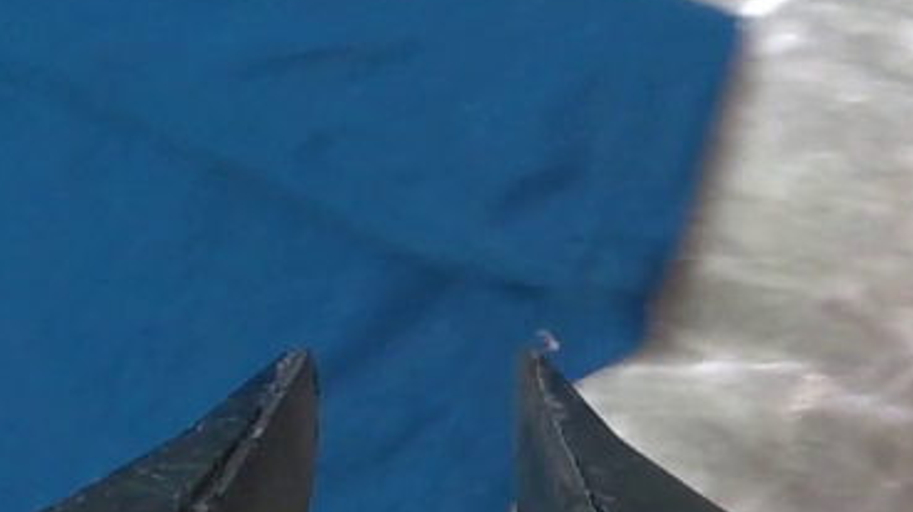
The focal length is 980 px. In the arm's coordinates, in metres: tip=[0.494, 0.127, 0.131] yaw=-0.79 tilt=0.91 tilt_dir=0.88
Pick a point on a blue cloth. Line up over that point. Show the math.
Blue cloth: at (120, 105)
Spot straight below the gripper: (484, 336)
Offset right in the picture: about -0.103 m
Offset up in the picture: about 0.064 m
Picture right, in the arm's axes = (cos(yaw), sin(yaw)) = (cos(-0.79), sin(-0.79)) = (0.704, -0.710)
Picture up, in the arm's axes = (-sin(yaw), cos(yaw)) = (0.710, 0.704)
Move = offset right * picture right + offset up * picture up = -0.103 * (0.704, -0.710) + 0.064 * (0.710, 0.704) = (-0.027, 0.118) m
New position = tip + move = (0.494, 0.127) + (-0.027, 0.118) = (0.467, 0.245) m
Distance to move = sqrt((-0.027)^2 + 0.118^2) = 0.121 m
Lined up before moving (within 0.02 m)? 0.121 >= 0.02, so no
